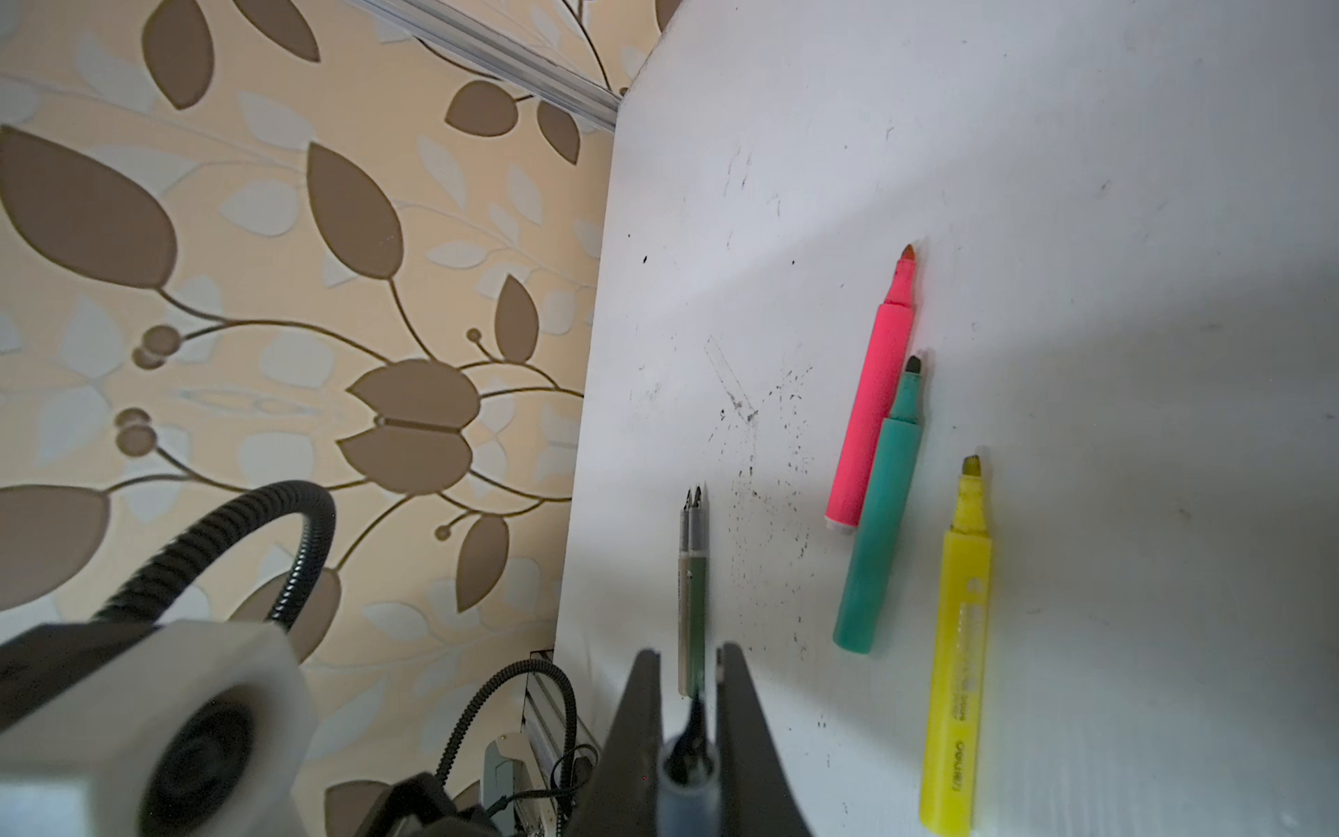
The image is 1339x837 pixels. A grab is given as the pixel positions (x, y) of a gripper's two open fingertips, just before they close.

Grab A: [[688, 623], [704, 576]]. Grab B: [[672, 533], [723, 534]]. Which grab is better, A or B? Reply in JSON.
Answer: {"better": "B", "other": "too_narrow"}

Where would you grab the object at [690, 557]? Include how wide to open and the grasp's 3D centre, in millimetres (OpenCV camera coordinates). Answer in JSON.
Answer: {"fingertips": [[672, 580], [724, 584]], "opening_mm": 63, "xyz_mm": [7, 110, 314]}

